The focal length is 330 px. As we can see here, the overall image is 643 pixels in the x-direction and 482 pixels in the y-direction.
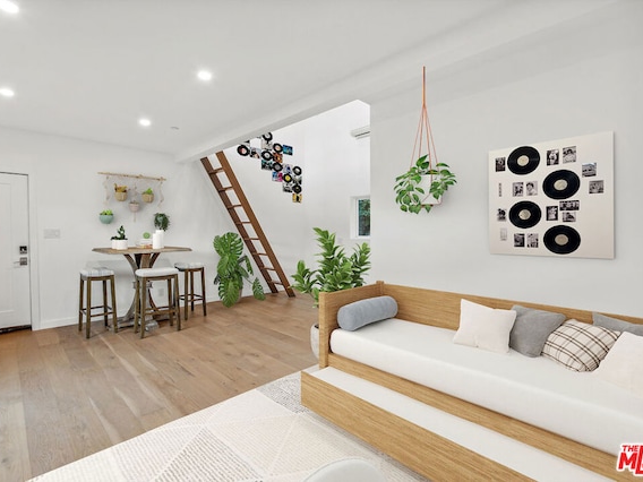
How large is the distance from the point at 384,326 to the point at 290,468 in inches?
45.4

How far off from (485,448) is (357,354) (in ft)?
2.93

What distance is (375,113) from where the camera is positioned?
3.25m

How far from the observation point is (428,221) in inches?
115

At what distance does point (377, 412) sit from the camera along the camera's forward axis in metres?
1.75

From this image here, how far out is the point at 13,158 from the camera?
3866 mm

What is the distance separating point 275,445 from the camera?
189 cm

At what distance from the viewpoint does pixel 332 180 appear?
21.4ft

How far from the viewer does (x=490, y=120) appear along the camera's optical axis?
2.57m

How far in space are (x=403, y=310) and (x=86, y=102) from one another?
3.55 metres

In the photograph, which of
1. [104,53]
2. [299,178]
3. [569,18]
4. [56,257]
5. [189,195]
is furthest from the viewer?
[299,178]

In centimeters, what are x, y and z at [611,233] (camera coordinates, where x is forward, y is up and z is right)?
(208, 4, 175)

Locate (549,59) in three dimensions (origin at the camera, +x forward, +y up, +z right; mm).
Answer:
(2279, 1210, 1514)

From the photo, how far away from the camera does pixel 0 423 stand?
2049 mm

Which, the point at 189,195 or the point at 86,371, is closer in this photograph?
the point at 86,371

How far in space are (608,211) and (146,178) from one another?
5200 millimetres

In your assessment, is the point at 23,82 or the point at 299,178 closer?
the point at 23,82

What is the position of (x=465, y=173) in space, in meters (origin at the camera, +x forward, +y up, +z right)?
(2.70, 0.54, 1.15)

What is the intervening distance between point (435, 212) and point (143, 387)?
2.76 meters

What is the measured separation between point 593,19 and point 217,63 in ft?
7.93

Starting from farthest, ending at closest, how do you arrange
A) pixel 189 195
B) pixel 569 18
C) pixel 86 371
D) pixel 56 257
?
pixel 189 195 > pixel 56 257 > pixel 86 371 > pixel 569 18

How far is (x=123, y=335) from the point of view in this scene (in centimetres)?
380
